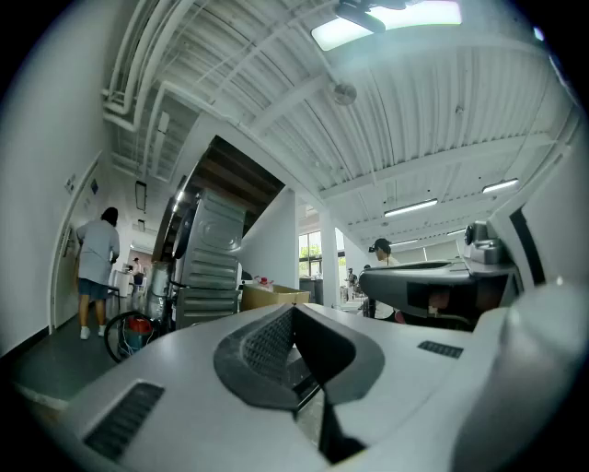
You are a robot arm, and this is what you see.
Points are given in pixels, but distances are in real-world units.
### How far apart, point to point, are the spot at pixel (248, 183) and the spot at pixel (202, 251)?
1.45 m.

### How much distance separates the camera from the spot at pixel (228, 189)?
1.95 m.

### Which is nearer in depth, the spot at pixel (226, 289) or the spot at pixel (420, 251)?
The spot at pixel (226, 289).

